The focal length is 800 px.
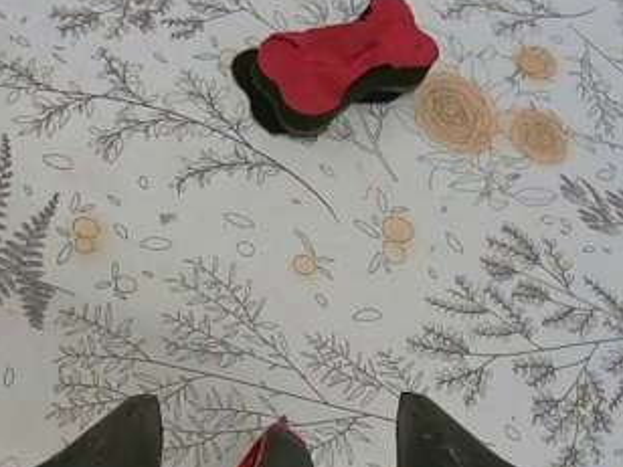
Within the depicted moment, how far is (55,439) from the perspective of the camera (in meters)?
0.239

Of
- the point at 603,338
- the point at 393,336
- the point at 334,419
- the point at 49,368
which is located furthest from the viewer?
the point at 603,338

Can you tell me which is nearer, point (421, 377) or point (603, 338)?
point (421, 377)

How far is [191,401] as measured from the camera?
0.258 metres

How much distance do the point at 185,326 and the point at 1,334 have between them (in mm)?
59

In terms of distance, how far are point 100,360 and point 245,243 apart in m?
0.068

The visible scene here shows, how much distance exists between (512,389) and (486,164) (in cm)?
9.6

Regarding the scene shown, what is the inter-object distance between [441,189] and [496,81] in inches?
2.58

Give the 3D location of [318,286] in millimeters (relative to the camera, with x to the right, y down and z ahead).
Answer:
(2, 20, 290)

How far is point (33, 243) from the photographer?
0.865 ft

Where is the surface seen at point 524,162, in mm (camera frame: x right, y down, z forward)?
(90, -29, 345)

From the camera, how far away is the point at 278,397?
0.267 meters

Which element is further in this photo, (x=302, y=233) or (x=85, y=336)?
(x=302, y=233)

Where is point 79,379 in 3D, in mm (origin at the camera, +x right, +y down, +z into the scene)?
(-74, 47, 250)

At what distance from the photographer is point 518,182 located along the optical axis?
339 millimetres

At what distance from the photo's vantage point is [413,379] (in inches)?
11.26

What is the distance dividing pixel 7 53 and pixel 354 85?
128 millimetres

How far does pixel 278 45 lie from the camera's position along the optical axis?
30.6 centimetres

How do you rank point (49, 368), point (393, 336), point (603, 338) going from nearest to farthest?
point (49, 368), point (393, 336), point (603, 338)

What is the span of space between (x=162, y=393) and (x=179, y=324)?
25 mm

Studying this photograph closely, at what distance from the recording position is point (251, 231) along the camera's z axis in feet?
0.955

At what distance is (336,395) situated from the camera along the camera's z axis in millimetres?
274

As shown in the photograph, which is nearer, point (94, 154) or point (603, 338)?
point (94, 154)
